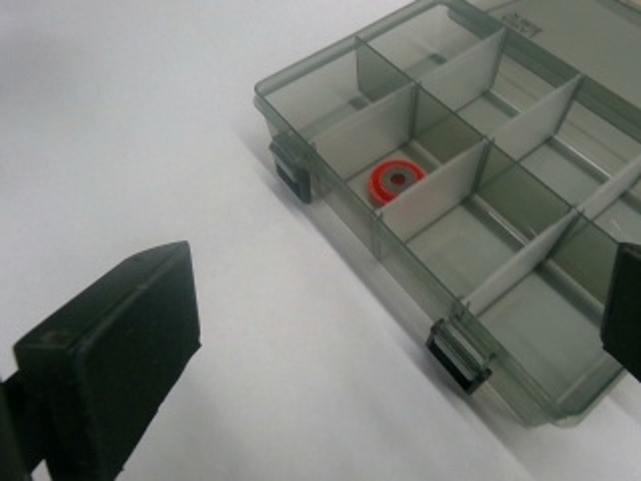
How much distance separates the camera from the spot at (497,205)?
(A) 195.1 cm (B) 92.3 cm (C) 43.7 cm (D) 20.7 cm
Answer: (D)
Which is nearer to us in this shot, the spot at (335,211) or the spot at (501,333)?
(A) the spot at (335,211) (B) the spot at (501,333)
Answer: (B)
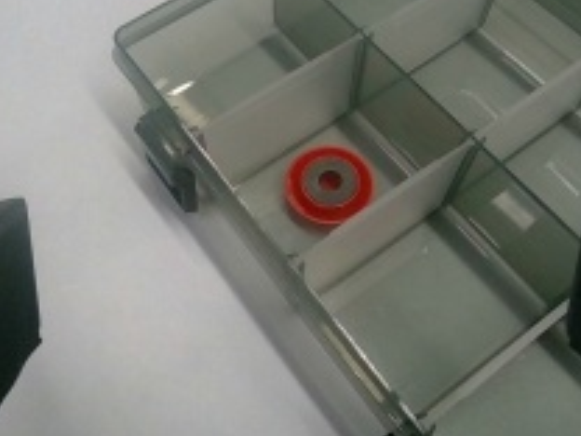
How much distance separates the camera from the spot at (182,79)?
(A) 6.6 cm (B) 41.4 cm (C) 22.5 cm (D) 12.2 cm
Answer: (C)
